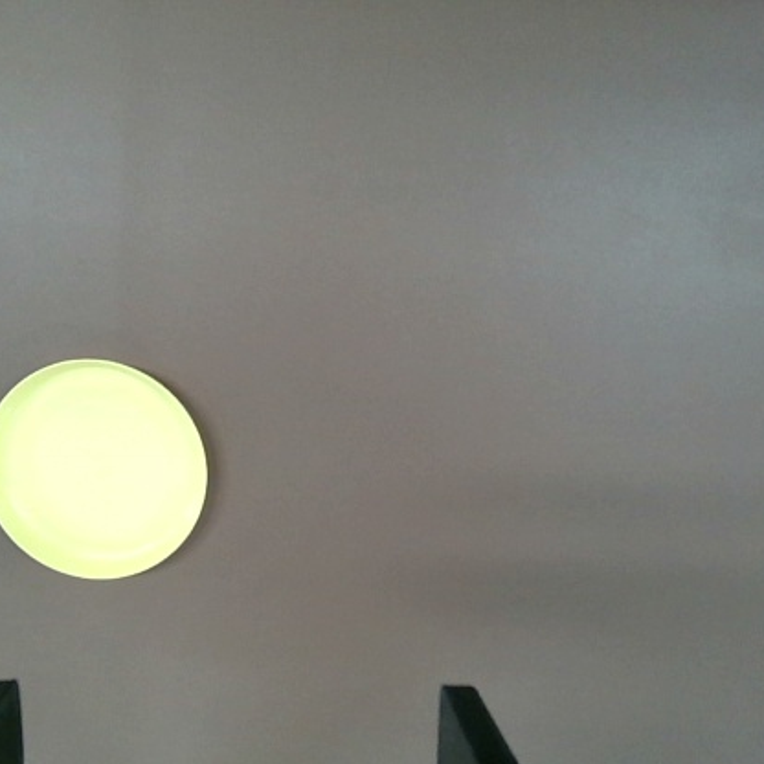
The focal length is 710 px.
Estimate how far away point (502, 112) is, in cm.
53.7
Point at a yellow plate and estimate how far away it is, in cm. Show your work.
Pixel: (94, 463)
Edge pixels: (94, 360), (94, 577)
Size in the image = 577 - 360 = 217 px
True size ≈ 18.3 cm
Depth = focal length × true size / size in the image = 710 × 18.3 / 217 = 59.9 cm
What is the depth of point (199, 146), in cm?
54.5
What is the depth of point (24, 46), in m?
0.533
